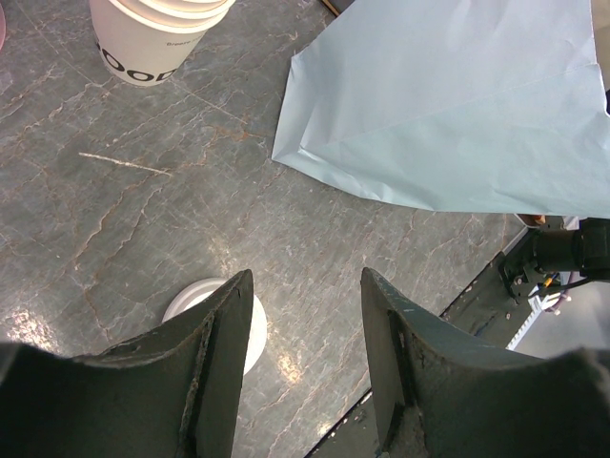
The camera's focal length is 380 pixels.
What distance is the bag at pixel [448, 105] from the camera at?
220 mm.
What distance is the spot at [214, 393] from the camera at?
89 mm.
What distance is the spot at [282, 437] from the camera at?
348 mm.
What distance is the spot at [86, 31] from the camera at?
294 mm.
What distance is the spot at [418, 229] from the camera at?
467 mm.
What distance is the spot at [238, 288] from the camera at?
119 mm.
